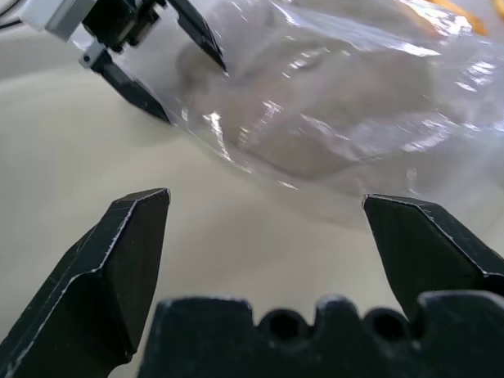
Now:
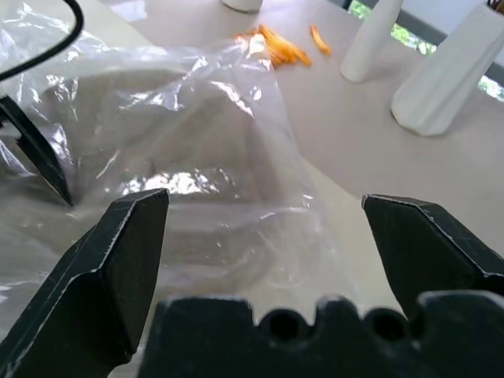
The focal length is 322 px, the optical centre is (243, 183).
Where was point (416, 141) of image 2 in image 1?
out of view
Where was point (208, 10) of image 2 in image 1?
out of view
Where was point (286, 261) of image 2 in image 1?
hidden
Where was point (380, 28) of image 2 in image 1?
out of view
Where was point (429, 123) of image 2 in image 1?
out of view
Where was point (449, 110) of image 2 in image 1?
out of view
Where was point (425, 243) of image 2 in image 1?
on the gripper
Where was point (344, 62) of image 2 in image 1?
out of view
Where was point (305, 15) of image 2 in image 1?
out of view
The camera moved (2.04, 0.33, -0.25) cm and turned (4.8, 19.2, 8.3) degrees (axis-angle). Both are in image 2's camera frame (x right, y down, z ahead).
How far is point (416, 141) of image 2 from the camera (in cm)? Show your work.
Match in image 1: out of view, so can't triangulate
Depth ≈ 33.8 cm
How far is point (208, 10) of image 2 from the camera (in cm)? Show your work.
Match in image 1: out of view, so can't triangulate
Depth ≈ 44.2 cm
